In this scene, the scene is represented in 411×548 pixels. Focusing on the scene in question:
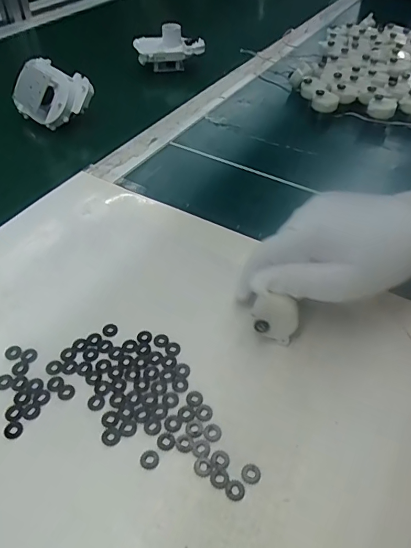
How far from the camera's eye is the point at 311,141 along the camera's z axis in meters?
0.489

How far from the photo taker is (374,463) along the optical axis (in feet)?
0.783

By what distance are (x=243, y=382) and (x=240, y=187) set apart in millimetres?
222

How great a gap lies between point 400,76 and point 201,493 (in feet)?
1.831

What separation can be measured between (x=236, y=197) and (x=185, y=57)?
0.306 metres

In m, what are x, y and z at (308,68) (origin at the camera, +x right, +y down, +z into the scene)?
(0.136, -0.270, 0.552)

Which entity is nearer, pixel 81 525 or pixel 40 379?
pixel 81 525

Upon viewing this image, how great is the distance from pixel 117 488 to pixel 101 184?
29.2cm

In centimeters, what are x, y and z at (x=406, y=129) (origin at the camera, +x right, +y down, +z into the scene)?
(24.1, -17.3, 50.3)

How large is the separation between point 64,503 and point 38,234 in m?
0.224

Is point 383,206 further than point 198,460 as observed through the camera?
Yes

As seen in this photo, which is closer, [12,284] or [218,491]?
[218,491]

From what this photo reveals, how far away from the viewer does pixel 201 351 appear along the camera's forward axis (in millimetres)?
293

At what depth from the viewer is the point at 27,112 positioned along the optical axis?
1.655 feet

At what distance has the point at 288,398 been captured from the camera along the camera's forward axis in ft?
0.888

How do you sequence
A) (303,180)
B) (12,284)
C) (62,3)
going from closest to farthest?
1. (12,284)
2. (303,180)
3. (62,3)

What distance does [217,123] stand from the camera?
51.6 centimetres

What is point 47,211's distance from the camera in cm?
38.9

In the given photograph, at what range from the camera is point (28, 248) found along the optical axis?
354 millimetres

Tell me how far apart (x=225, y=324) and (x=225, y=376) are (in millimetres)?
42

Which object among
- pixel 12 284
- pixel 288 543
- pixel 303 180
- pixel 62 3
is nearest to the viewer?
pixel 288 543

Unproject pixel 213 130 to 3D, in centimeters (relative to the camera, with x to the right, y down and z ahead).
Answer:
(1.0, -17.3, 50.4)

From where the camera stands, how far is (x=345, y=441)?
0.820 feet
